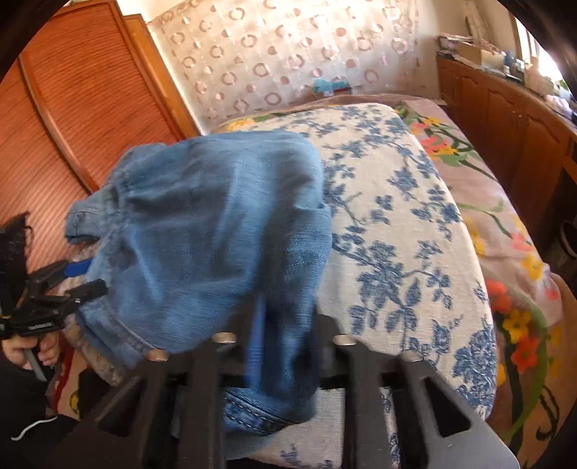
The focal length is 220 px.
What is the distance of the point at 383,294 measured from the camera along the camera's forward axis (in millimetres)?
128

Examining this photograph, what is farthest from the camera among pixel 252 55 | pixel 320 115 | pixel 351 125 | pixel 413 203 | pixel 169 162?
pixel 252 55

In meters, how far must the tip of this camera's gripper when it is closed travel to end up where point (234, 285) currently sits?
0.03

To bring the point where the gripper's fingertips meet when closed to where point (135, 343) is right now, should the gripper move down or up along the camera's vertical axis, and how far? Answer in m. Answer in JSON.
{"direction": "down", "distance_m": 0.030}

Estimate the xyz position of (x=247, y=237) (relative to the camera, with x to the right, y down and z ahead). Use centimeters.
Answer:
(-2.2, -0.1, 14.0)

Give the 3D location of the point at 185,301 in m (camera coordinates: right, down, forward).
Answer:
(-0.060, 0.039, 0.125)

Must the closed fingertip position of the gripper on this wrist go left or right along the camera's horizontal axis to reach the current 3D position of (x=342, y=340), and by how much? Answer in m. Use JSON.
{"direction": "right", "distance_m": 0.022}

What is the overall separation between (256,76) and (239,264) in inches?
82.42

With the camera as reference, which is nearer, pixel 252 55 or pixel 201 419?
pixel 201 419

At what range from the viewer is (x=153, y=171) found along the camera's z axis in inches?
8.60

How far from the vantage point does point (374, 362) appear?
2.50 inches

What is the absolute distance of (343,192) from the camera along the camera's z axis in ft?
0.65

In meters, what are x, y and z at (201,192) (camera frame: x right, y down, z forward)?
(-0.066, -0.038, 0.168)

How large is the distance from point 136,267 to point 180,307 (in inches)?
2.71

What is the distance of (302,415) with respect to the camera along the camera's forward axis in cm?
8.6

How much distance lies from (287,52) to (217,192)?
197.5cm

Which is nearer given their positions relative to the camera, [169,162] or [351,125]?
[169,162]

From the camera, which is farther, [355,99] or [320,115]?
[355,99]

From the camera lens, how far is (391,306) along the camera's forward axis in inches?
4.77

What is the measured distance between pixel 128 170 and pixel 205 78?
2110 mm

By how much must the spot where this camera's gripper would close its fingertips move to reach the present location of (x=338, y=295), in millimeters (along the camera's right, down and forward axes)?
(35, 0, 10)

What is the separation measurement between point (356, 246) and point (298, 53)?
199.4 centimetres

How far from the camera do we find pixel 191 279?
5.48 inches

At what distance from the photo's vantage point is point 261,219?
0.15 m

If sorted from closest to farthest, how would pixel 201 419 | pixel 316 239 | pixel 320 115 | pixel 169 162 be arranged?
pixel 201 419 < pixel 316 239 < pixel 169 162 < pixel 320 115

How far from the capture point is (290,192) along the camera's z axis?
5.98 inches

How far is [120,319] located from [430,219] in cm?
24.8
